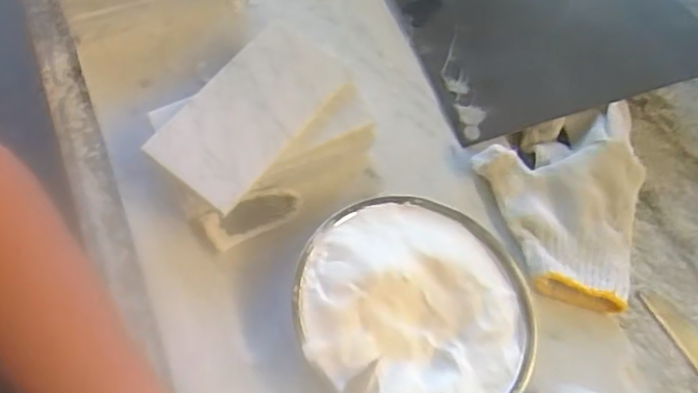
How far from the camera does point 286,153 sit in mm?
415

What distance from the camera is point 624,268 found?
1.542 ft

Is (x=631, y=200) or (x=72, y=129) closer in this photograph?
(x=72, y=129)

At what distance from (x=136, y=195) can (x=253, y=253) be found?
9.8cm

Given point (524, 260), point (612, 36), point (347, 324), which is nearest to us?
point (347, 324)

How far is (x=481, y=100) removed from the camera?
1.639 ft

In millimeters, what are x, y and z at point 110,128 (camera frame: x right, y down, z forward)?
(-185, -53, 441)

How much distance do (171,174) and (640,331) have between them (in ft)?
1.124

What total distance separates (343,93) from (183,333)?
0.201m

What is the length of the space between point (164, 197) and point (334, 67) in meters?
0.155

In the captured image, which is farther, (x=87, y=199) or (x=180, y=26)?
(x=180, y=26)

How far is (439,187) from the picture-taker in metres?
0.475

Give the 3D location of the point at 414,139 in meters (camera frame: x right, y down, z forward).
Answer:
(0.047, -0.044, 0.483)

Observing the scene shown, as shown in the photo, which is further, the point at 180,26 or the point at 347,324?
the point at 180,26

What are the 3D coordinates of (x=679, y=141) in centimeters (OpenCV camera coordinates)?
(25.6, -4.5, 54.3)

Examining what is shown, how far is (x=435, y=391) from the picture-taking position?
0.380 meters

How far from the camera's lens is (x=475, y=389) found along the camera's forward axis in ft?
1.257

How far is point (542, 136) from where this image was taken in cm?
50.4

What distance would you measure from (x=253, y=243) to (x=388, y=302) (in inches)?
3.97

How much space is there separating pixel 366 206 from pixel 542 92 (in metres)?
0.175

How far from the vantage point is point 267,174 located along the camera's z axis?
16.47 inches

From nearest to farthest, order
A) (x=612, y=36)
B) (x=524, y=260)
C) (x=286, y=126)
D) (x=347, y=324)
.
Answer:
(x=347, y=324) → (x=286, y=126) → (x=524, y=260) → (x=612, y=36)

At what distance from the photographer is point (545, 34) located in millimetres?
506
